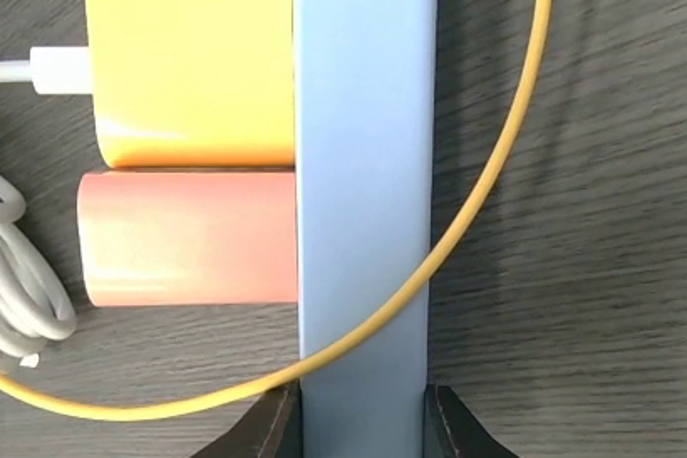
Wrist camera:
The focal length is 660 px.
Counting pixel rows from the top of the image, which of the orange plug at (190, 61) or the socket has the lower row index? the orange plug
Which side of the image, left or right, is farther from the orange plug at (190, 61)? right
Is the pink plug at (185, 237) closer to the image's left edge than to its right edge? yes
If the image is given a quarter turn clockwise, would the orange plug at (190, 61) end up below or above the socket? above
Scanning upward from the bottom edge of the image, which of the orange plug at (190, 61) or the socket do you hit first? the socket
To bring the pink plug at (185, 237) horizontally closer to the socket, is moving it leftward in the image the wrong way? yes
